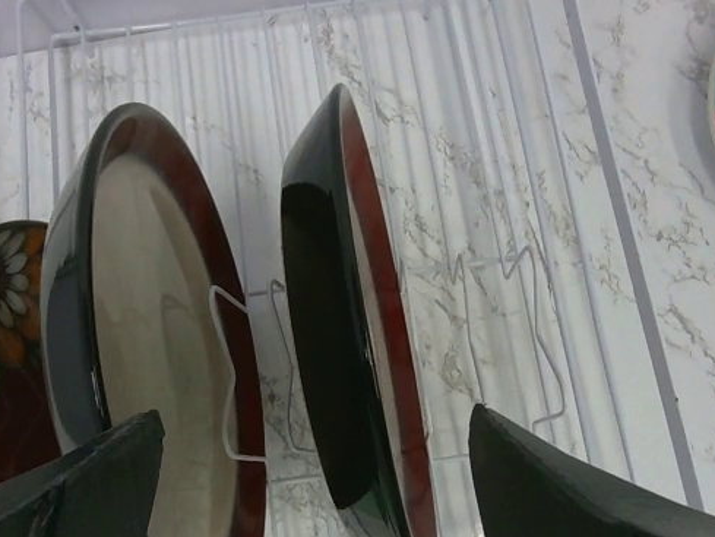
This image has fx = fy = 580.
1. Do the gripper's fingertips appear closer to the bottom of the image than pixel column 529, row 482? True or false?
False
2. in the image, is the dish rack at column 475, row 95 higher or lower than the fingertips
Higher
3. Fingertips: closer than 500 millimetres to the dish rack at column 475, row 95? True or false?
True
